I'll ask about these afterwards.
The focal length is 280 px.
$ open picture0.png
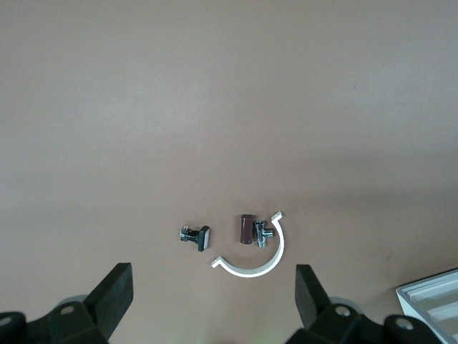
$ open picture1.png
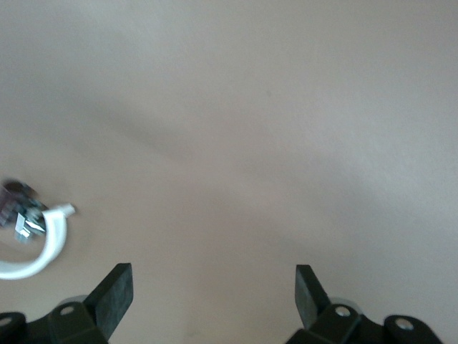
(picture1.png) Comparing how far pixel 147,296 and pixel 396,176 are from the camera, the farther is pixel 147,296.
